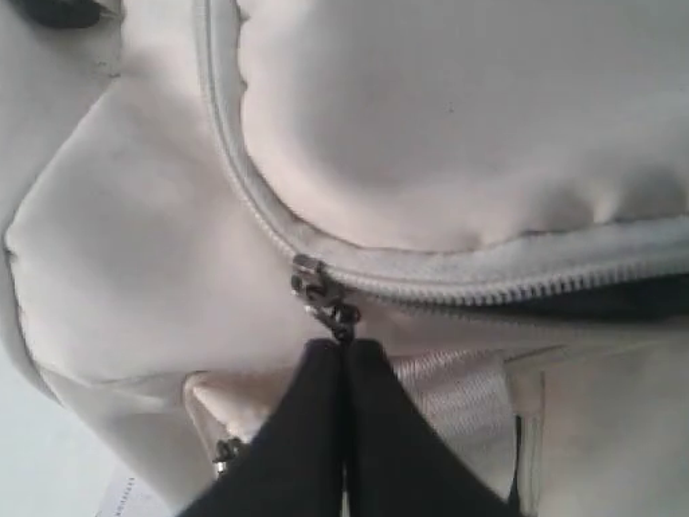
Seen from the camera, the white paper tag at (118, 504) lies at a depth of 12.1 in.
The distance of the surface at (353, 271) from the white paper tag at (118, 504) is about 9.3 in.
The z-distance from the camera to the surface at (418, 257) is 4.7 in.
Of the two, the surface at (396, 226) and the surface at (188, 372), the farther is the surface at (188, 372).
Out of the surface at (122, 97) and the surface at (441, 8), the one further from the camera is the surface at (122, 97).
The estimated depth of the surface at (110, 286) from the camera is 5.6 in.
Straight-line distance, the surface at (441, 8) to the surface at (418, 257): 2.2 in.
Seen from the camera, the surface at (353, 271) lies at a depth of 4.9 in.
